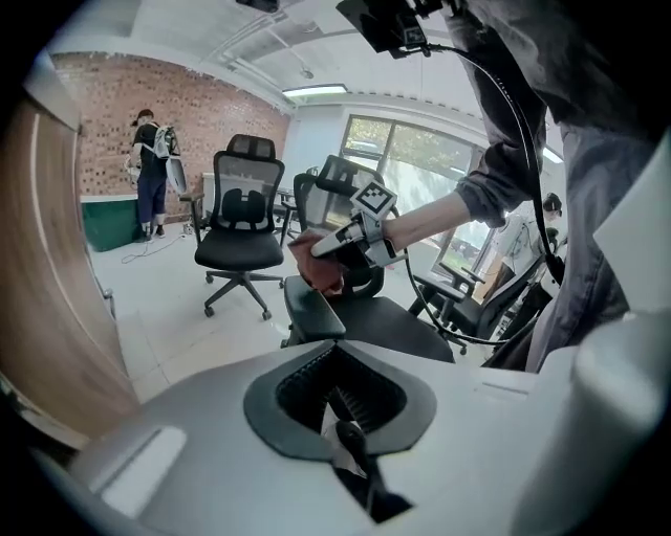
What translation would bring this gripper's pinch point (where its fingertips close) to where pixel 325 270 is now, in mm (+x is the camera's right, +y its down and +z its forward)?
(-27, -42, 205)

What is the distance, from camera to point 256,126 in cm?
235.3

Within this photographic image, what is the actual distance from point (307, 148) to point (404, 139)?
6.729ft

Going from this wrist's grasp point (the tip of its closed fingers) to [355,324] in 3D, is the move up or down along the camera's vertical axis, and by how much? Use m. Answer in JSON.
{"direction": "down", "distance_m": 0.174}

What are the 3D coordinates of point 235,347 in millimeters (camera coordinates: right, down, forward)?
(-565, 469, 757)

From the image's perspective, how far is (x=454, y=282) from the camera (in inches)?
30.96

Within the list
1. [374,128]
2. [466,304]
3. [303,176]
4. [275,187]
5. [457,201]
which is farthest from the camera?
[374,128]

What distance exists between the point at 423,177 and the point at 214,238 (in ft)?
10.89

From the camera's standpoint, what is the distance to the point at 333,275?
31.6 centimetres

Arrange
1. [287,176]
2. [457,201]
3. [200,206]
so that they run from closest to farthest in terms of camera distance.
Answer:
[457,201], [200,206], [287,176]

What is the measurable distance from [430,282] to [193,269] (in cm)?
178.8

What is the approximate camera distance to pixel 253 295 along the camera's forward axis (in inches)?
40.39

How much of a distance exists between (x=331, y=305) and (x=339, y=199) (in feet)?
1.59

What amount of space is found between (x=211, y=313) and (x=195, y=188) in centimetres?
247.1

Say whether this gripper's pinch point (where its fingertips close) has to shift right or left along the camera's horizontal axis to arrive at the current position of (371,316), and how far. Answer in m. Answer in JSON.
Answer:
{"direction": "right", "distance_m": 0.146}

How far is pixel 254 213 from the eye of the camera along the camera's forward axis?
1094 mm

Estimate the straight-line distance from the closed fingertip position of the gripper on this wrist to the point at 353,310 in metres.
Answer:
0.58

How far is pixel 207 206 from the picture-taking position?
2.20 meters

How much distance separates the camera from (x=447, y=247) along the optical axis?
2.70 metres

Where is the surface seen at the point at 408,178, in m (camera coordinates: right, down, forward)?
(1.408, -1.664, 2.680)

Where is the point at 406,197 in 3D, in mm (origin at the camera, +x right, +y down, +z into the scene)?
(1377, -1310, 2794)

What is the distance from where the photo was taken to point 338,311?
647mm

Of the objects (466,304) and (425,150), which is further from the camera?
(425,150)

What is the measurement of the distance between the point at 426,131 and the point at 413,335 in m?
3.61

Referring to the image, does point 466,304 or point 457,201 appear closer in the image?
point 457,201

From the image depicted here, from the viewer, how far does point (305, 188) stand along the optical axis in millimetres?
637

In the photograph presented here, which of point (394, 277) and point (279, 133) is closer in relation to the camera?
point (394, 277)
